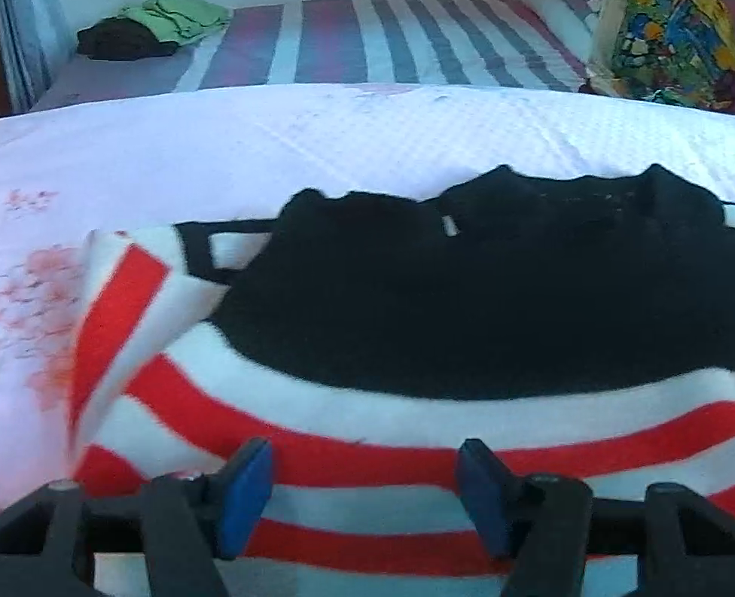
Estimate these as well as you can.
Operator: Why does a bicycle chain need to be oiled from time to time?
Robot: Oil reduces friction and wear and helps keep the chain from rusting.
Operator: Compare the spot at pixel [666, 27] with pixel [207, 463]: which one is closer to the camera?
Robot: pixel [207, 463]
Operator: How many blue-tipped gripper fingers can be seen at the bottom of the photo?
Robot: Two blue-tipped gripper fingers can be seen.
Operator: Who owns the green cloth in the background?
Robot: Can't tell from the photo.
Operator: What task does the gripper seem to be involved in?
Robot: It seems to be handling or folding a piece of clothing laid on a flat surface.
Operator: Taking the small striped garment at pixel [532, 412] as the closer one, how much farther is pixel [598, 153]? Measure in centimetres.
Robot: 15.2 centimetres
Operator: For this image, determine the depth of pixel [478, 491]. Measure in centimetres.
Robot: 11.9 centimetres
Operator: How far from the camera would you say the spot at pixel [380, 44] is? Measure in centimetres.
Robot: 122.4 centimetres
